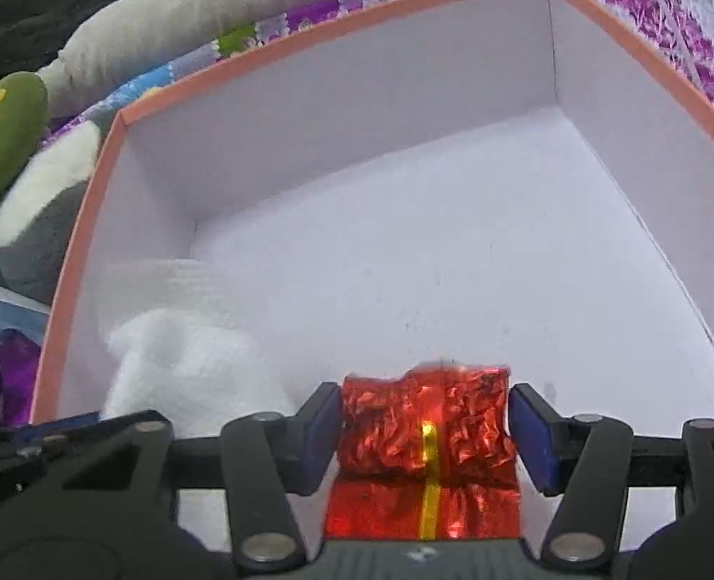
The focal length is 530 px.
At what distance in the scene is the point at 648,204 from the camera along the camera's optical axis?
0.869ft

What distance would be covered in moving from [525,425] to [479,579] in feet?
0.22

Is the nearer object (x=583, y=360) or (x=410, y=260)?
(x=583, y=360)

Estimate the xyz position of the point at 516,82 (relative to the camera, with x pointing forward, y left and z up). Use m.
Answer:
(0.343, -0.111, 0.148)

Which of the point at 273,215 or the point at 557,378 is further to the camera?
the point at 273,215

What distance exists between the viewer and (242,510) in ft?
0.22

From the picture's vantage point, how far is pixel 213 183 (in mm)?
381

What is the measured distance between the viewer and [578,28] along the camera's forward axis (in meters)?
0.27

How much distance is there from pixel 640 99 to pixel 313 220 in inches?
8.99

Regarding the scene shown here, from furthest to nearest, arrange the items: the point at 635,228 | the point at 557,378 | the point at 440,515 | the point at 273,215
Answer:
the point at 273,215 > the point at 635,228 > the point at 557,378 > the point at 440,515

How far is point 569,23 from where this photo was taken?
0.28m

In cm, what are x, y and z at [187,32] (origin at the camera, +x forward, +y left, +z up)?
(52.3, 19.9, 28.4)

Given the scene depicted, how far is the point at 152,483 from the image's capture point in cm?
7.3

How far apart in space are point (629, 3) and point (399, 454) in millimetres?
501

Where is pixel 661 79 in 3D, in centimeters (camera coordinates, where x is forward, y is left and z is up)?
(19.9, -13.8, 9.7)

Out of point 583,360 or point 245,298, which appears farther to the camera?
point 245,298

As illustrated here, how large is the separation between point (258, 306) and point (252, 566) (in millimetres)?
289

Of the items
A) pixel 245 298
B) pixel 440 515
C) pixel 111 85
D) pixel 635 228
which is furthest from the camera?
pixel 111 85

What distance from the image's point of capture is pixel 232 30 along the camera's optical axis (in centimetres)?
53.2

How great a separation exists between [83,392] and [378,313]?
0.559 ft

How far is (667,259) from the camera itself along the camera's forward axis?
0.855 feet

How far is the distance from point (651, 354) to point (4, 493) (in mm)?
273

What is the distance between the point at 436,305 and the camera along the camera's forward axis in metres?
0.30
